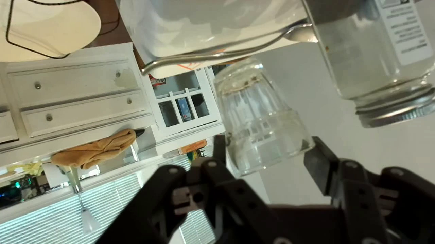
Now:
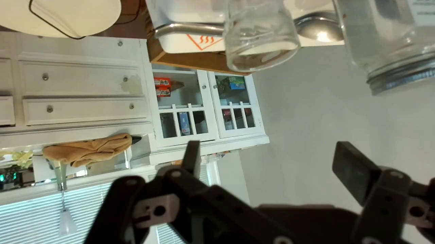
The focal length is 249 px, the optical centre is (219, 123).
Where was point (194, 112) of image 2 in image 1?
[192, 96]
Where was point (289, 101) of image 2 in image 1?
[285, 70]
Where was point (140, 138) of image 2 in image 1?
[144, 130]
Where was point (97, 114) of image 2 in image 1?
[96, 115]
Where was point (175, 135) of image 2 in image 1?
[177, 122]
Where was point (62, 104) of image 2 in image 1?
[60, 110]
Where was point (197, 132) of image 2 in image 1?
[199, 115]
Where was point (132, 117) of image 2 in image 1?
[131, 111]
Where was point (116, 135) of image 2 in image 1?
[119, 132]
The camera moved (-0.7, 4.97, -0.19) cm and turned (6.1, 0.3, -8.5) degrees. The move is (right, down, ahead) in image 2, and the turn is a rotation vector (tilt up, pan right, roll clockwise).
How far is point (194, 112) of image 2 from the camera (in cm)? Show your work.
Match in image 1: (192, 96)
Lens distortion: small
With the camera's turn undone = (192, 96) rotated by (-6.1, -0.3, 8.5) degrees = (193, 119)
Parallax in y = 119 - 112 = 7 px, too small to triangulate
Depth ~ 185.1 cm
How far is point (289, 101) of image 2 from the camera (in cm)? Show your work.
Match in image 1: (285, 70)
Lens distortion: small
With the camera's turn undone = (285, 70) rotated by (-6.1, -0.3, 8.5) degrees = (288, 107)
Parallax in y = 107 - 101 = 6 px, too small to triangulate
Depth ~ 199.7 cm
